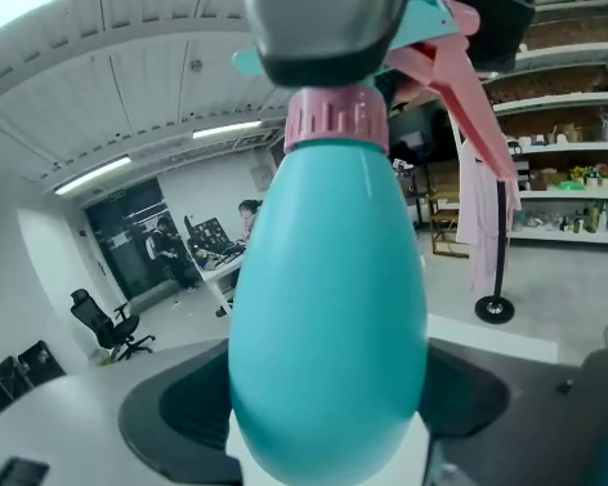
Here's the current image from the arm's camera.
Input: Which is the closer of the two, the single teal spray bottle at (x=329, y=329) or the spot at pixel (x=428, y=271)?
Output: single teal spray bottle at (x=329, y=329)
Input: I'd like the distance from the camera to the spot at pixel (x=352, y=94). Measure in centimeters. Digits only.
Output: 6.4
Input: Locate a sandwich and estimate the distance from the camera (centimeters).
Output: not found
